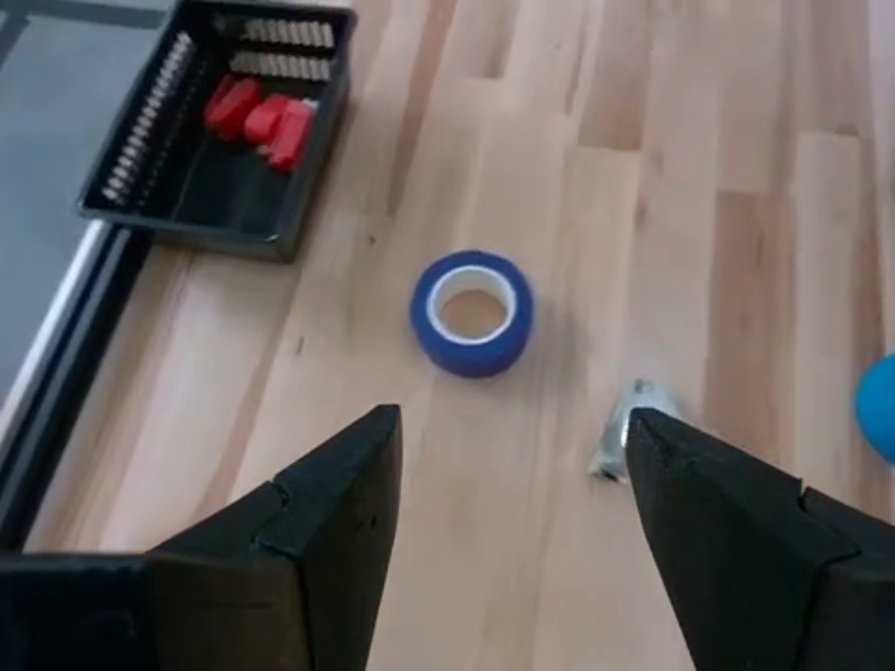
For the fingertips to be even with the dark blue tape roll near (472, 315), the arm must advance 0.216 m.
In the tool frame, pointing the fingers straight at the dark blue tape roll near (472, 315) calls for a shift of 0.006 m left and 0.042 m down.
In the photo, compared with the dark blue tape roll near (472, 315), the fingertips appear lower.
